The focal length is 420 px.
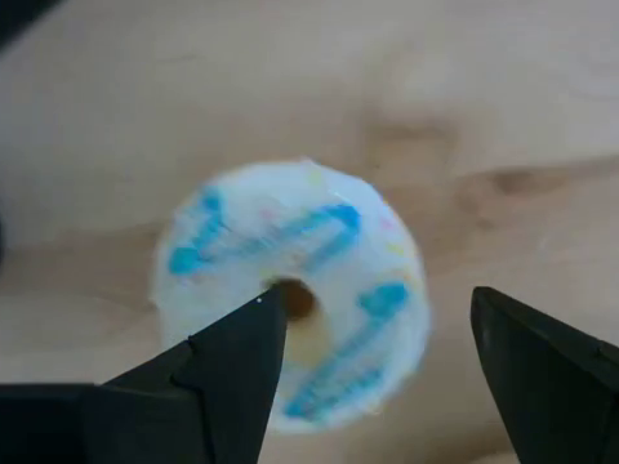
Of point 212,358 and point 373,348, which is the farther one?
point 373,348

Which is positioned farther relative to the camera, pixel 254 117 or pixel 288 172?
pixel 254 117

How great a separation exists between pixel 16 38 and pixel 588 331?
0.213m

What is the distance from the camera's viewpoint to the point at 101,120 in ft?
0.484

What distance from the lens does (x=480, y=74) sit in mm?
118

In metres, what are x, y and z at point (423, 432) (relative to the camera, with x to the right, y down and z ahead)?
(0.041, 0.073, 0.147)

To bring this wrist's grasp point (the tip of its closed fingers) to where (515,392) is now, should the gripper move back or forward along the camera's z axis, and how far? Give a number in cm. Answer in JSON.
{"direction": "back", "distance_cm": 2.7}

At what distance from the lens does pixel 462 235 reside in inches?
5.09

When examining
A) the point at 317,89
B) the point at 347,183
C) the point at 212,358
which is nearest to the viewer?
the point at 212,358

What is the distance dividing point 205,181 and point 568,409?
0.394ft

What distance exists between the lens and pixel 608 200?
0.118m

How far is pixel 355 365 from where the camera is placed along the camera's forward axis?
11.4cm

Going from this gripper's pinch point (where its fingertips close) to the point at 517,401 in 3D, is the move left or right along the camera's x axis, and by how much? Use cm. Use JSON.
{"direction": "right", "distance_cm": 2.2}

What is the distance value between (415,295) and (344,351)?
0.025m

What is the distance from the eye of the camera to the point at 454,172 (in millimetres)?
126

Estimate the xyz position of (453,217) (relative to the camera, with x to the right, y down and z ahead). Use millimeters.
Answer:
(46, -5, 129)

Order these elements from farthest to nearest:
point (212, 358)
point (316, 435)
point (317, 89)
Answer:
point (316, 435)
point (317, 89)
point (212, 358)

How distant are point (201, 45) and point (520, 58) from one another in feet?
0.316

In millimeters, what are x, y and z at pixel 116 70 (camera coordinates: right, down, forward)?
(-63, -53, 142)

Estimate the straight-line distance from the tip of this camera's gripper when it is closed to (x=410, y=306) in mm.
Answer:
8

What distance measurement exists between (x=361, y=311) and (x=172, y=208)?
78 millimetres

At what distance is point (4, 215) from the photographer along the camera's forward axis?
16.5 centimetres

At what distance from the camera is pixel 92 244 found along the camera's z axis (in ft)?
0.522

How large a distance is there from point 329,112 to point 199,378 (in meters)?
0.092

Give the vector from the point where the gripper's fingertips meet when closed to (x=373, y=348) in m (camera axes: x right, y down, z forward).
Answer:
(-0.002, 0.012, 0.004)

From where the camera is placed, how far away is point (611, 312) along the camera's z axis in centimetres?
12.4
